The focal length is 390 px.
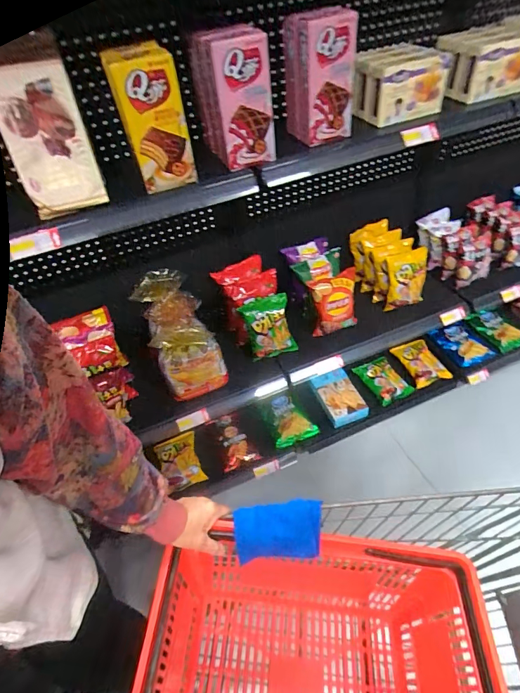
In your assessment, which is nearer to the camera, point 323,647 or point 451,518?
point 451,518

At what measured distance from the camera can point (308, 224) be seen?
129.2 cm

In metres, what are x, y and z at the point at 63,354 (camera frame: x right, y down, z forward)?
(-0.168, 0.007, 0.336)

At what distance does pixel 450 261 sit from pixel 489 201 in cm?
28.9

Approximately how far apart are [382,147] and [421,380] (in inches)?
33.51

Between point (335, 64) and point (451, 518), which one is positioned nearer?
point (451, 518)

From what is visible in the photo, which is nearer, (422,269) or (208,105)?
(208,105)

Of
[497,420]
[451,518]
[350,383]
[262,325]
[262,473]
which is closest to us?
[451,518]

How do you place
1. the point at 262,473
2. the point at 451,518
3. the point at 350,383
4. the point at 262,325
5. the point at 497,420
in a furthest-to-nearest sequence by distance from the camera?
the point at 497,420 → the point at 350,383 → the point at 262,473 → the point at 262,325 → the point at 451,518

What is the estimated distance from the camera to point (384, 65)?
87.0cm

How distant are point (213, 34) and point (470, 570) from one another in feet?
3.175

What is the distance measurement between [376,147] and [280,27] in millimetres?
317

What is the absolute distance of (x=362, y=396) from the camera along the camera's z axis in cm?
142.6

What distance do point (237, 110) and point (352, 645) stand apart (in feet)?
3.396

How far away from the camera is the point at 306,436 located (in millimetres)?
1341

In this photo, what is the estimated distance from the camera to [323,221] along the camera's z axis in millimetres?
1284

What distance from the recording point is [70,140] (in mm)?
729

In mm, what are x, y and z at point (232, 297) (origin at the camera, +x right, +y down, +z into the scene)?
(-81, -142, 1145)

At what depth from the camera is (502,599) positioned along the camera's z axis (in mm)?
655

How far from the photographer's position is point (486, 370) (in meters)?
1.449

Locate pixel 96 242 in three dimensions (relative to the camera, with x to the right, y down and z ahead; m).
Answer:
(-0.433, -0.275, 1.043)

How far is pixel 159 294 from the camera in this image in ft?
3.703

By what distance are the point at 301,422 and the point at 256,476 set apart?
0.239 metres
